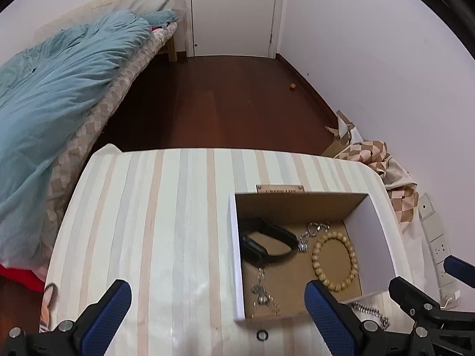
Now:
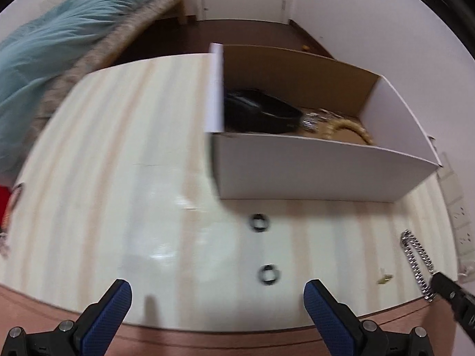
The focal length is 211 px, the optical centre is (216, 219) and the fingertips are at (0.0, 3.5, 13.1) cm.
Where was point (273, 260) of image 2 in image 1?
out of view
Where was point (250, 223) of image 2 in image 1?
[255, 336]
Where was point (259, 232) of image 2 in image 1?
[262, 341]
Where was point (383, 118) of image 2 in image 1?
[364, 235]
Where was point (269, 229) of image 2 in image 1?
[268, 339]
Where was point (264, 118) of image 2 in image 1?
[268, 257]
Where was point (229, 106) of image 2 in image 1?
[243, 250]
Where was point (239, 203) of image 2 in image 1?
[249, 323]
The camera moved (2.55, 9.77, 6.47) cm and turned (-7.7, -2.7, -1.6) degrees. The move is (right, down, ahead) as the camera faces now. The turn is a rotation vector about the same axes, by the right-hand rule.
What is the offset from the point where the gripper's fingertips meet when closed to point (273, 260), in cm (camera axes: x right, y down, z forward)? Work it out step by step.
Match in image 1: out of view, so can't triangulate
Depth ≈ 14.1 cm
Right of the camera ≈ 4.0 cm
Down from the camera ≈ 2.8 cm
From the fingertips = (right, down, depth) - fingertips = (4.0, 2.8, 14.1) - (0.0, 3.5, 13.1) = (4.0, -0.7, 1.0) cm
Is that point where the fingertips would close? maybe
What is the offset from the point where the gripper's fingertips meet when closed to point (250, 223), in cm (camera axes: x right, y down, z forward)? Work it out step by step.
Match in image 1: (255, 336)
Lens distortion: too large to triangulate
Depth ≈ 15.1 cm
Right of the camera = (x - centre x) × depth / focal length = (250 - 216) × 15.1 / 211 = 2.4 cm
Down from the camera = (y - centre y) × depth / focal length = (223 - 219) × 15.1 / 211 = 0.3 cm
From the fingertips = (right, down, depth) - fingertips = (2.4, 0.3, 15.1) - (0.0, 3.5, 13.1) = (2.4, -3.2, 2.0) cm
Is that point where the fingertips would close? no
